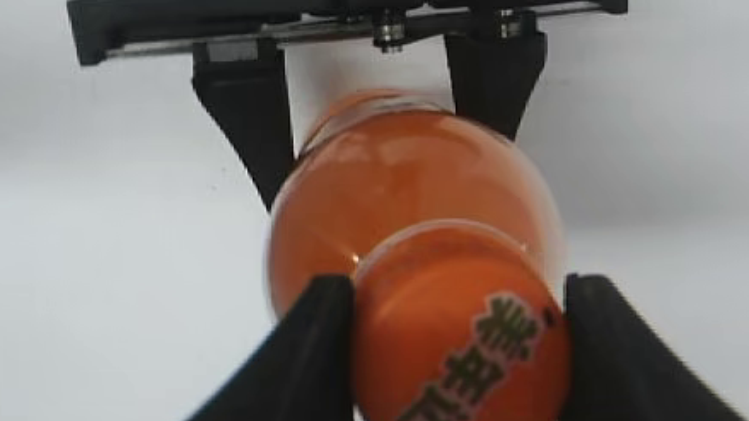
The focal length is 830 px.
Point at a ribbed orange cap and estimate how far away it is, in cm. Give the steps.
Location: (459, 338)
Edges: (354, 349), (569, 349)
Size in the image = 569 − 354 = 215 px
True size ≈ 2.7 cm
Depth = focal length × true size / size in the image = 830 × 2.7 / 215 = 10.4 cm
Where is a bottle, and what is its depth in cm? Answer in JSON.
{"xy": [406, 198], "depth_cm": 13.9}
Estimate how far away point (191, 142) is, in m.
0.328
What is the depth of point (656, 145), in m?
0.357
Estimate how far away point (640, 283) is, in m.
0.361
